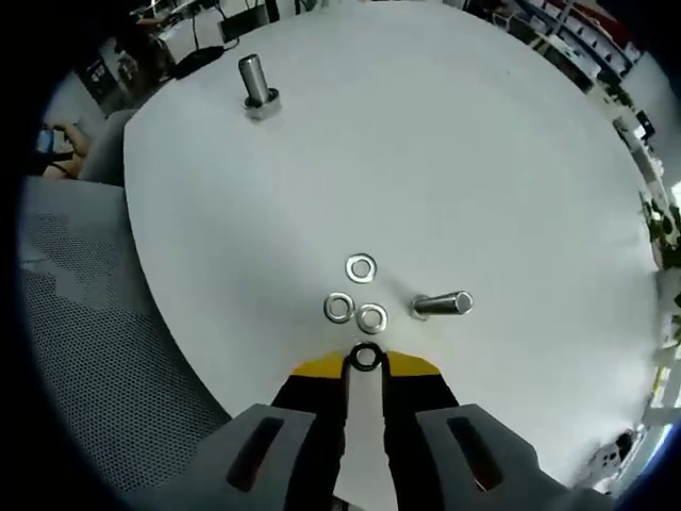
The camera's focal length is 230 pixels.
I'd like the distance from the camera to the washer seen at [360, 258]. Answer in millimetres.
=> approx. 145 mm
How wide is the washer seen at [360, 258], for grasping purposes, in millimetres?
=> approx. 19 mm
